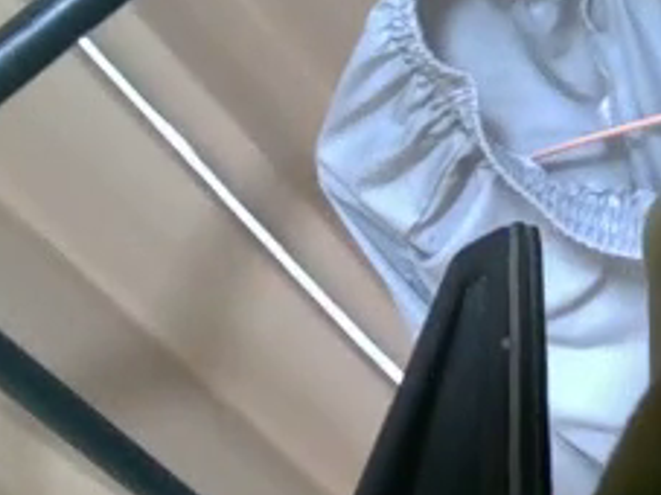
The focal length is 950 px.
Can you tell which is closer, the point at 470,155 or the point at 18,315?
the point at 470,155

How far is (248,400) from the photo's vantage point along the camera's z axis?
816mm

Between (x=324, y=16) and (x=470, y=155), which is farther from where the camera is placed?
(x=324, y=16)

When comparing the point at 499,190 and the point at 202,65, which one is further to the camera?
the point at 202,65

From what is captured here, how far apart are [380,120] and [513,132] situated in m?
0.08

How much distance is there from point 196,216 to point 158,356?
0.11 metres

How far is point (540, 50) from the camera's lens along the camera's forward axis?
1.762 feet

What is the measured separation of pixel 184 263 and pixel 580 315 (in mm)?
325

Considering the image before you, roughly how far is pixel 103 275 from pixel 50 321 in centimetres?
4.9

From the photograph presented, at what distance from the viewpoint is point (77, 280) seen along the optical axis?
0.74 metres

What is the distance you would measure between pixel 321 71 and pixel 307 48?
21 mm

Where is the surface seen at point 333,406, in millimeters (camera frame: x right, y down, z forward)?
(5, 141, 850)

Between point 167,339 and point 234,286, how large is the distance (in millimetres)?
65

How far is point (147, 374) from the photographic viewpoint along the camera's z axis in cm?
77.5

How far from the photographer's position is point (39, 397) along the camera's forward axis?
0.46 m

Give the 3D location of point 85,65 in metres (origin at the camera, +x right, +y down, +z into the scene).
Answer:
(-0.164, -0.126, 0.712)

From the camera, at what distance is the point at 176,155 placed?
752 millimetres

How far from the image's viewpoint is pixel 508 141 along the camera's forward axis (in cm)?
54.6

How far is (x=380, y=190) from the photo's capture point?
1.941ft

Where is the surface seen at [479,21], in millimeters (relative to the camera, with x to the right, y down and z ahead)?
(82, -124, 518)

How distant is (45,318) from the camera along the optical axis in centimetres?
73.8
